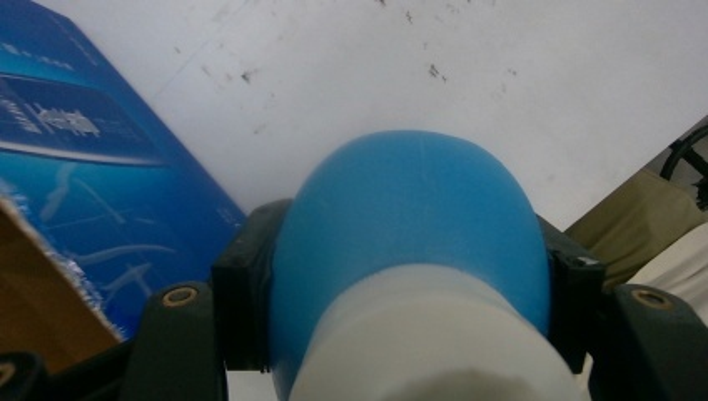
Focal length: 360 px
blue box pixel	(82,167)
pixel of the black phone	Not in view
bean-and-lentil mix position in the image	Not in this picture
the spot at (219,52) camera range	0.281 m
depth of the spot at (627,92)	0.272 m
